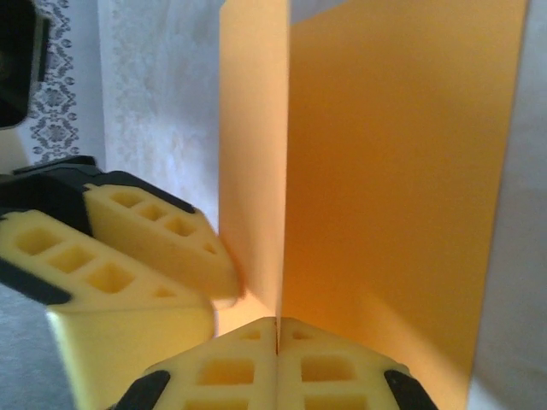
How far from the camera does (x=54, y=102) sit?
0.568 meters

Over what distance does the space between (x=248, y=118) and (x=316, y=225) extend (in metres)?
0.049

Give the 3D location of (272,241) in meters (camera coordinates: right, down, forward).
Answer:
(0.000, 0.009, 0.092)

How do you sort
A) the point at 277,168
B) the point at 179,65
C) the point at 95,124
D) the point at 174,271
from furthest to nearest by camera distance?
the point at 95,124 > the point at 179,65 > the point at 174,271 > the point at 277,168

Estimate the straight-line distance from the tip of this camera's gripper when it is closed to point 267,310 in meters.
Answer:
0.007

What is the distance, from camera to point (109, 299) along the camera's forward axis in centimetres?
8.3

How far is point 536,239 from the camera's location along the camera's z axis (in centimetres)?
7.0

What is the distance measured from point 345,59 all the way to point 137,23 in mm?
295

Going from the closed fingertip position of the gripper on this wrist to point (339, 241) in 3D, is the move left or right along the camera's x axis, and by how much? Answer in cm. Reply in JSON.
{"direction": "right", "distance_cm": 2.3}

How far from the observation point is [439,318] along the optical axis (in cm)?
9.0

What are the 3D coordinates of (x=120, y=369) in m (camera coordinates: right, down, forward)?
(-0.039, 0.041, 0.084)

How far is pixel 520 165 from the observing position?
0.235ft

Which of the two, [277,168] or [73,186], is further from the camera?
[73,186]

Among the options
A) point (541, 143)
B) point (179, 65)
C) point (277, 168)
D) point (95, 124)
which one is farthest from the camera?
point (95, 124)

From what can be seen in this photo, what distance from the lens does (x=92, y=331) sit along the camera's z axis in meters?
0.079

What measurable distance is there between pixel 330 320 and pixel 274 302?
4.5 centimetres

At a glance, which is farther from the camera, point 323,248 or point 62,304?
point 323,248

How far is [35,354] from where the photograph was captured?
0.269 feet

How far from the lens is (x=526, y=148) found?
7.0 cm

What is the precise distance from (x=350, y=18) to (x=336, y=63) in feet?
0.046

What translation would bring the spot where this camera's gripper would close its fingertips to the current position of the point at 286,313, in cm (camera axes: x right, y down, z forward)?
(0.5, 1.2, 5.9)

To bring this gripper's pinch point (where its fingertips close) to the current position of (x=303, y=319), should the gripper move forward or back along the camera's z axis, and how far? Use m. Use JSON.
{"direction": "forward", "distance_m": 0.049}

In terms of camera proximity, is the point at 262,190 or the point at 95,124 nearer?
the point at 262,190

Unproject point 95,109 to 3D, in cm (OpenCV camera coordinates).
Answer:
(-32.2, -17.9, 60.2)

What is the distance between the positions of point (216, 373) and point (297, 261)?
7.6 centimetres

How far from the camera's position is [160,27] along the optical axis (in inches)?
10.41

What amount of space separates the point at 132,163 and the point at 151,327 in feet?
1.141
